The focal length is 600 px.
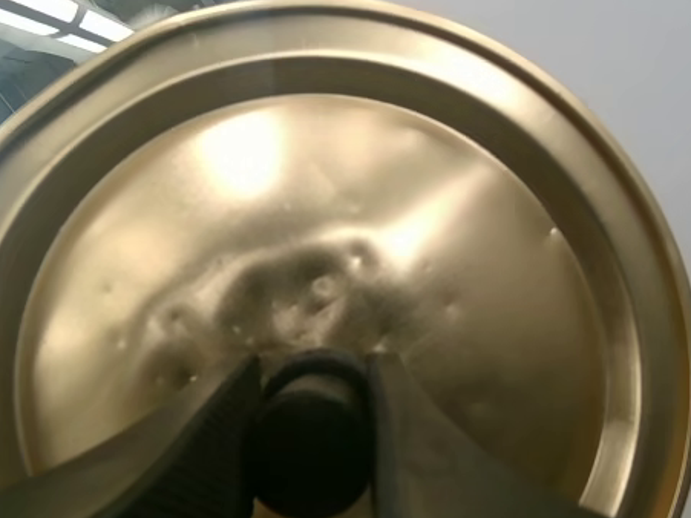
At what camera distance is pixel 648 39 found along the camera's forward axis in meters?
0.352

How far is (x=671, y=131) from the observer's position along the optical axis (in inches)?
13.65

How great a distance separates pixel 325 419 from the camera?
11.3 centimetres

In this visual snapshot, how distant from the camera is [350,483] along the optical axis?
0.373ft

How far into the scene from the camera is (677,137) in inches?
13.66

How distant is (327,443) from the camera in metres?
0.113

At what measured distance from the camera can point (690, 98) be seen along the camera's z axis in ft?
1.131

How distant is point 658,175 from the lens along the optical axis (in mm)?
353
